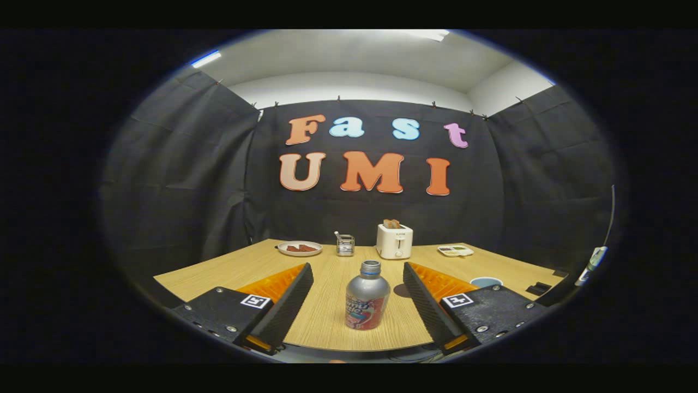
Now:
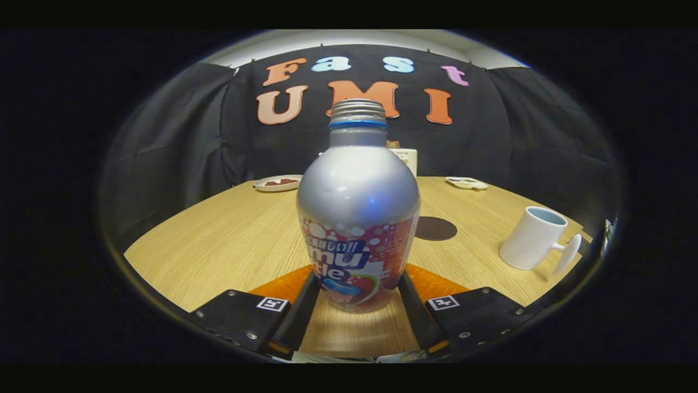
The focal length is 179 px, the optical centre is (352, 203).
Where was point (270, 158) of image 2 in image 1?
[288, 219]
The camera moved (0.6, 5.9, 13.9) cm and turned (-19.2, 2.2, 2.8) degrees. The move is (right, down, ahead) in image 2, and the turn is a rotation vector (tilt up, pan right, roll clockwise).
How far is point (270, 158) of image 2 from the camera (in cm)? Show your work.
In image 1: (288, 219)
Lens distortion: too large to triangulate
Depth ≈ 76.9 cm
